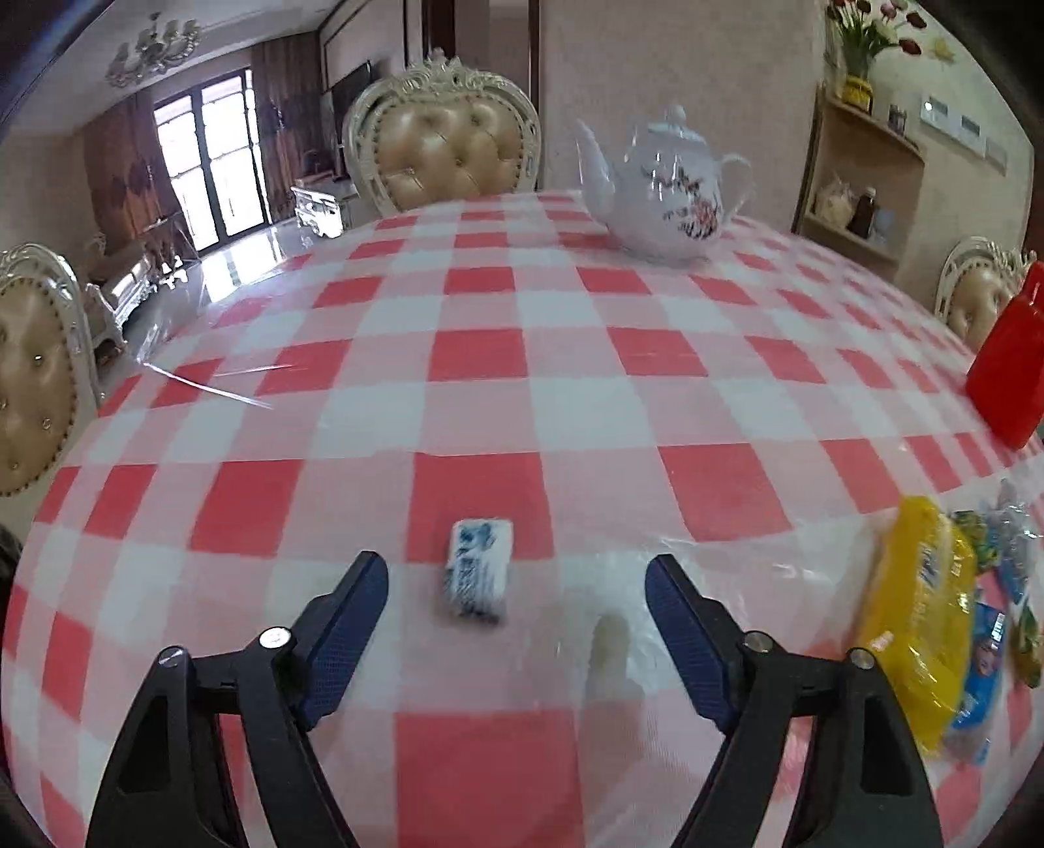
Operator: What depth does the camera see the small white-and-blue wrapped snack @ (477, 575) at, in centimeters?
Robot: 12.4 cm from the camera.
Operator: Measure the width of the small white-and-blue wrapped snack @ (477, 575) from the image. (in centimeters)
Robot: About 2.0 cm.
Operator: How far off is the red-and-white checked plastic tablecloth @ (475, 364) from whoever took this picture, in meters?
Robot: The depth is 0.223 m.
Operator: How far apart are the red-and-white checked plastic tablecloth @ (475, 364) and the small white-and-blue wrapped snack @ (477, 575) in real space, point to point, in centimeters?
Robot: Best guess: 13.3 cm.
